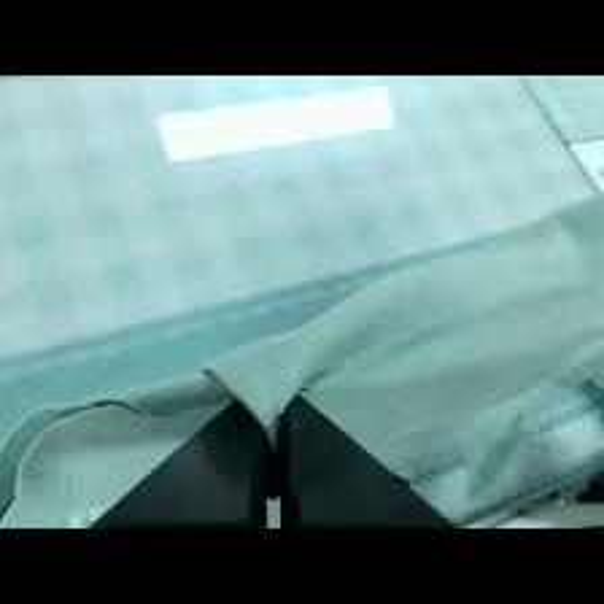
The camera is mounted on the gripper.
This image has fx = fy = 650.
[INFO] farther of the point at 556,144 and the point at 60,95: the point at 556,144
[INFO] the point at 138,111 distance from lens: 78.8 centimetres
[INFO] depth at the point at 249,330: 70.4 centimetres
[INFO] depth at the point at 28,324: 64.0 centimetres
[INFO] the point at 260,198 or the point at 513,130 farther away: the point at 513,130
[INFO] straight-line distance the point at 556,144 to the point at 28,324: 78.1 centimetres
[INFO] straight-line distance the point at 138,111 to the point at 249,330: 31.0 centimetres
